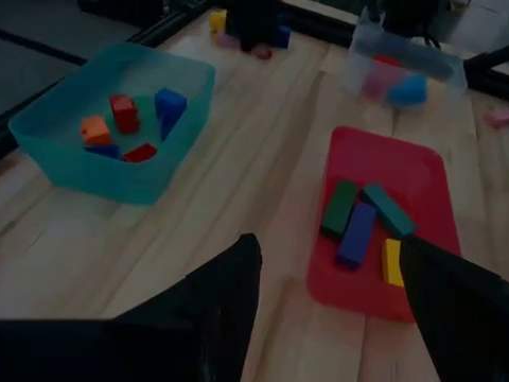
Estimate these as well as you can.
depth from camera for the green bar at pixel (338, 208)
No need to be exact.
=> It's 36 centimetres away.
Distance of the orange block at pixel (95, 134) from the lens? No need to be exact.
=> Looks like 34 centimetres.
